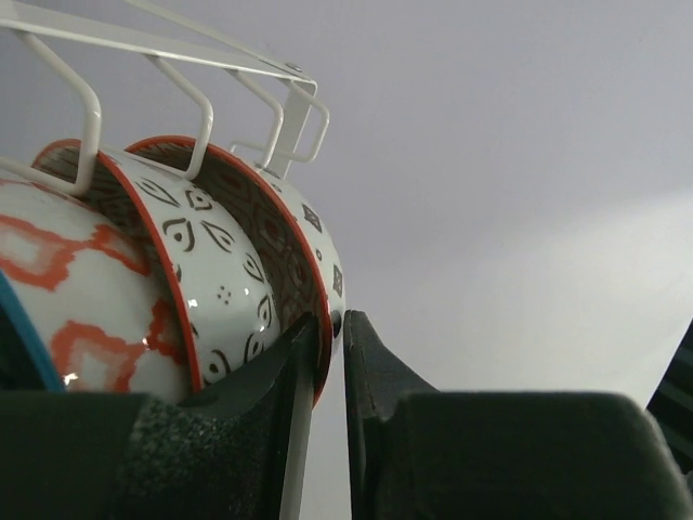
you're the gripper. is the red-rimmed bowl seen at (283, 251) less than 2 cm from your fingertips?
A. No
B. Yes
A. No
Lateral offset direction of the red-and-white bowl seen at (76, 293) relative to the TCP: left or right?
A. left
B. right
A. left
